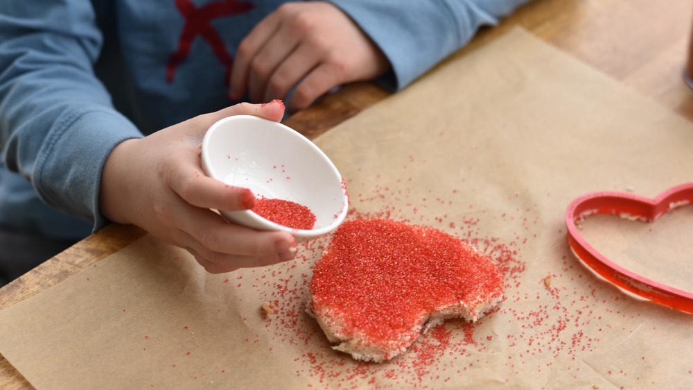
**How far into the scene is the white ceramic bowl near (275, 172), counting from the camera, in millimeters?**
430 millimeters

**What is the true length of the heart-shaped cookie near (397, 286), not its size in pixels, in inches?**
3.3 inches

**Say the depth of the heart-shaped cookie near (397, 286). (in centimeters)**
42.8 centimeters

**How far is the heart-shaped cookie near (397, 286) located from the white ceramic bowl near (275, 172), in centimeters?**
7.2 centimeters

